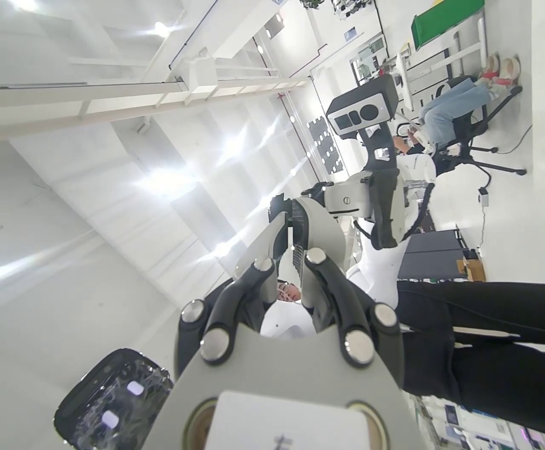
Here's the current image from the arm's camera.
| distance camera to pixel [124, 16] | 3.448 metres |
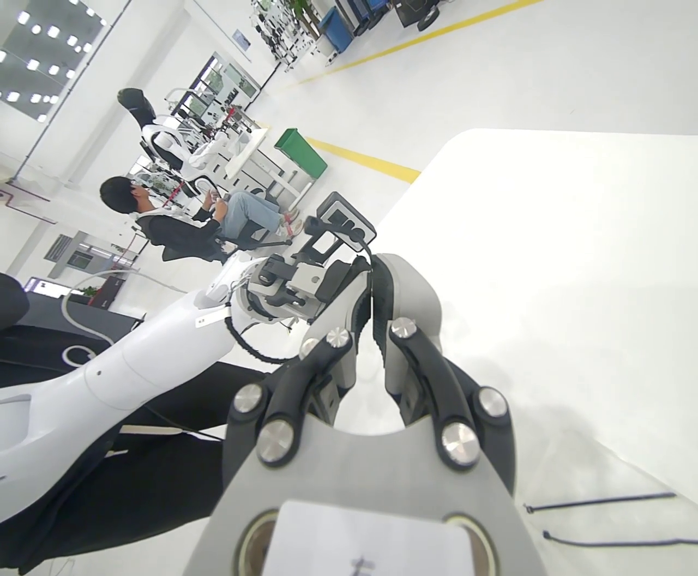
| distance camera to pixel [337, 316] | 0.098 metres |
